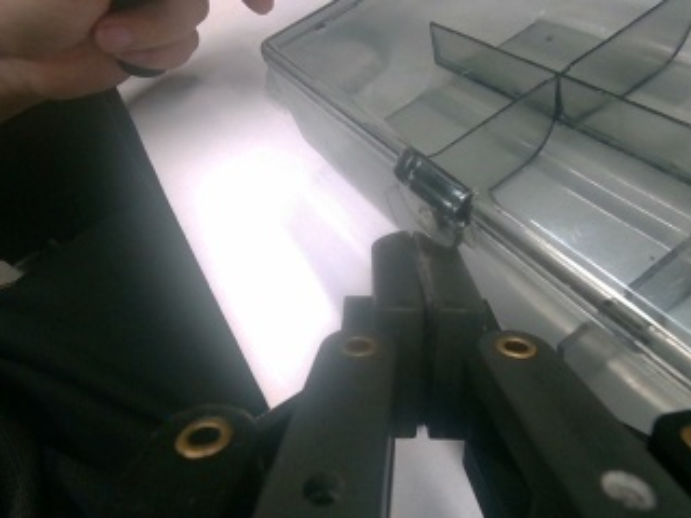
- depth to the spot at pixel (575, 326): 108 millimetres
- which nearer the small dark latch at (435, 191) vs the spot at pixel (571, 242): the small dark latch at (435, 191)
- camera depth of the spot at pixel (625, 279): 111 millimetres
- the small dark latch at (435, 191)–the spot at pixel (240, 124) distance: 159 millimetres
- range to the spot at pixel (240, 124): 221 millimetres
